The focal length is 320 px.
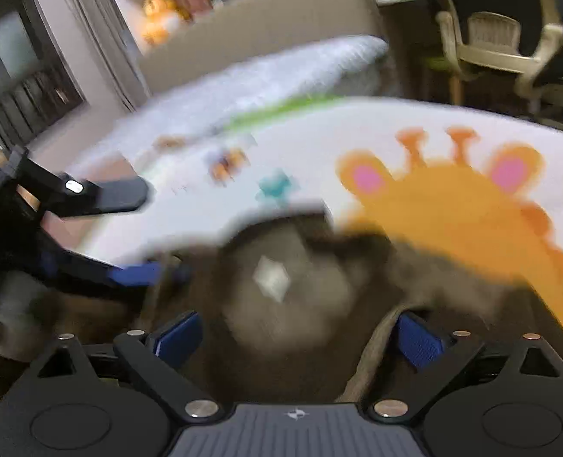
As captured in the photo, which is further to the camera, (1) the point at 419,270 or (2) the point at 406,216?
(2) the point at 406,216

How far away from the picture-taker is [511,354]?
65mm

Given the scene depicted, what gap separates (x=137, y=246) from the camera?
1.087ft

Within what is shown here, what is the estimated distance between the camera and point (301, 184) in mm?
292

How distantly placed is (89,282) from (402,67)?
1.298 m

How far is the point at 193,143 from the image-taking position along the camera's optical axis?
490 millimetres

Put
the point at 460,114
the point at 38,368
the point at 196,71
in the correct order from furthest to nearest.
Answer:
1. the point at 196,71
2. the point at 460,114
3. the point at 38,368

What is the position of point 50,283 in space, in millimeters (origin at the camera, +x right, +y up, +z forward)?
(-168, -38, 187)

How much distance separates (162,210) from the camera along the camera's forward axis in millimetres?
367

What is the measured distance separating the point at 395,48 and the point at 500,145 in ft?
3.524

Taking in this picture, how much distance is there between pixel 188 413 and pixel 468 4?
1.129 m

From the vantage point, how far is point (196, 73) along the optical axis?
4.864 ft

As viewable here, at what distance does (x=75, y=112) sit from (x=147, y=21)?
0.965 meters

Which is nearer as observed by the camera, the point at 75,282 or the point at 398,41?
the point at 75,282

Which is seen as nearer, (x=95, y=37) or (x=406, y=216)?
(x=406, y=216)

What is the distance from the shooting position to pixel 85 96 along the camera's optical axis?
6.710ft

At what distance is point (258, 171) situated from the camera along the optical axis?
1.119 feet

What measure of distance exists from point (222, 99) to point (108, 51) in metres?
2.059

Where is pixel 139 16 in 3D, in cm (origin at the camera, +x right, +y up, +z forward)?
(-90.6, 133.1, 154.6)

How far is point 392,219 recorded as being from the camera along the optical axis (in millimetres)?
213

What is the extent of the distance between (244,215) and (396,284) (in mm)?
176

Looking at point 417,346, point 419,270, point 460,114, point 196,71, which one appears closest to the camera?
point 417,346

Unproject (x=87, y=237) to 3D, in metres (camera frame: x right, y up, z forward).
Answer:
(-0.300, -0.011, 0.432)
